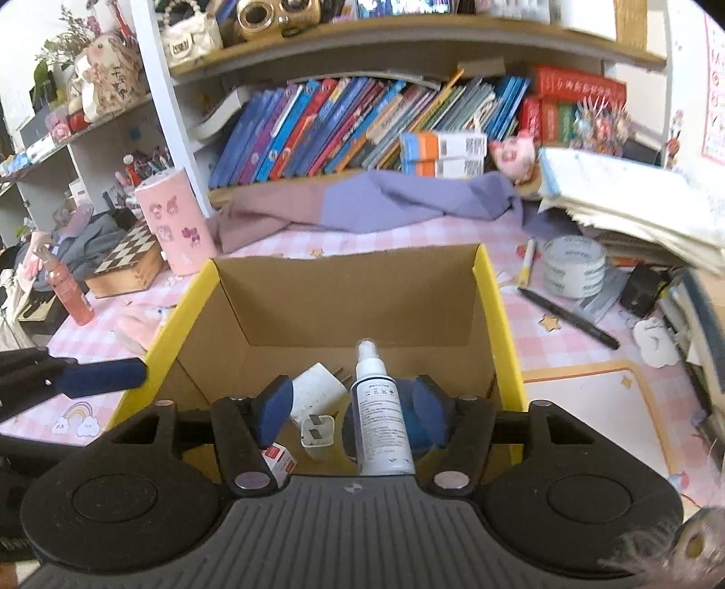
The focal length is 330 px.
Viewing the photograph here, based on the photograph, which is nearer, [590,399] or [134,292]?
[590,399]

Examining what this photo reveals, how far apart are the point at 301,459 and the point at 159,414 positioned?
0.685ft

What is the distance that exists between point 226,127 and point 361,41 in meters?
0.33

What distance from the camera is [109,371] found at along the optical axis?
0.489 ft

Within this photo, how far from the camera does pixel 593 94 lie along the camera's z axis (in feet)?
1.44

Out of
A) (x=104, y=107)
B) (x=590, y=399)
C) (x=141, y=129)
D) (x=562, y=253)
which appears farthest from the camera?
(x=141, y=129)

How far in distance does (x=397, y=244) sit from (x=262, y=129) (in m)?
0.37

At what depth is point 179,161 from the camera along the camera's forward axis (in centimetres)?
55.9

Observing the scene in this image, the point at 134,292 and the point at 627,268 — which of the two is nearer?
the point at 627,268

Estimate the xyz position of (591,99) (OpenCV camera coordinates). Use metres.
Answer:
(0.456, -0.382, 0.430)

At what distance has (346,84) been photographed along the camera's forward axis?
0.52m

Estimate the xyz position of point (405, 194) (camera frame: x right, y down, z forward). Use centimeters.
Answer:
(8.9, -17.5, 52.7)

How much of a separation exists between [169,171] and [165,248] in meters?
0.12

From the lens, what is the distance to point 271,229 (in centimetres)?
55.4

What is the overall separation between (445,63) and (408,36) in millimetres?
129

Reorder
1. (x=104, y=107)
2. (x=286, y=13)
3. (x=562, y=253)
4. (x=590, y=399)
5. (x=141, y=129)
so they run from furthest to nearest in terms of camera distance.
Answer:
(x=141, y=129) → (x=104, y=107) → (x=286, y=13) → (x=562, y=253) → (x=590, y=399)

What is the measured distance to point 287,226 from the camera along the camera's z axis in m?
0.57

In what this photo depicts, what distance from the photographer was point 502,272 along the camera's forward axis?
16.04 inches

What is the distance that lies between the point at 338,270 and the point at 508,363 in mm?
162

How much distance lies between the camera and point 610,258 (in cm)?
35.4

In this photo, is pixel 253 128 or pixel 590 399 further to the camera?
pixel 253 128

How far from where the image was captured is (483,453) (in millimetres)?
64

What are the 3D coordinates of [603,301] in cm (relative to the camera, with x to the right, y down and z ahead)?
(30.3, 0.0, 32.2)
